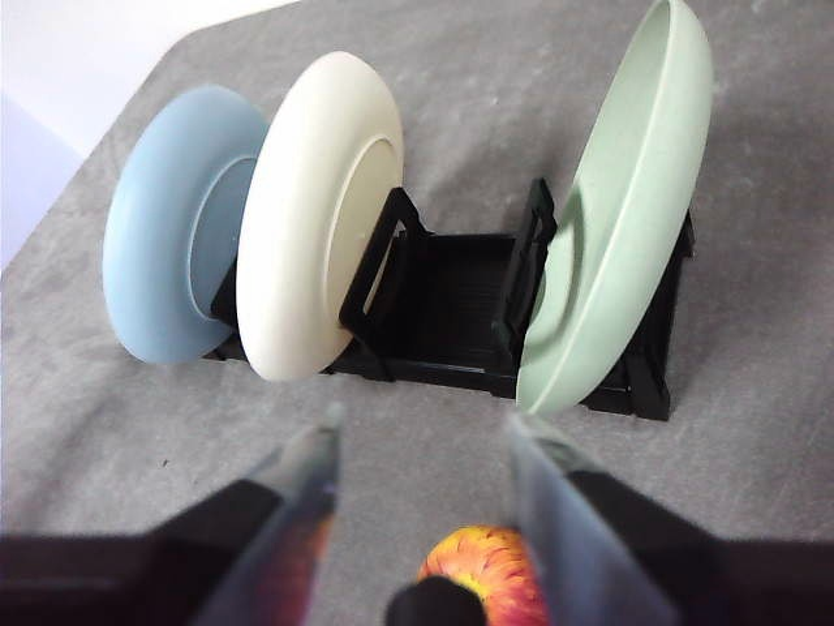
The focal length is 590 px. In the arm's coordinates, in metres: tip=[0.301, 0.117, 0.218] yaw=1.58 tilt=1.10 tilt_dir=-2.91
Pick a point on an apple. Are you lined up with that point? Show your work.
Apple: pixel (488, 574)
Spot straight below the gripper: (593, 616)
Offset right in the image ≈ -0.032 m
Offset up in the image ≈ 0.006 m
Image right, in the arm's axes = (cos(yaw), sin(yaw)) = (cos(1.58), sin(1.58)) = (-0.009, 1.000)
Image up, in the arm's axes = (-sin(yaw), cos(yaw)) = (-1.000, -0.009)
Move = offset right × image right + offset up × image up = -0.032 × (-0.009, 1.000) + 0.006 × (-1.000, -0.009) = (-0.006, -0.032) m
New position = tip + move = (0.301, 0.117) + (-0.006, -0.032) = (0.295, 0.085) m
Distance to move = √((-0.006)² + (-0.032)²) = 0.033 m
Lined up (within 0.02 m)? 0.033 ≥ 0.02, so no
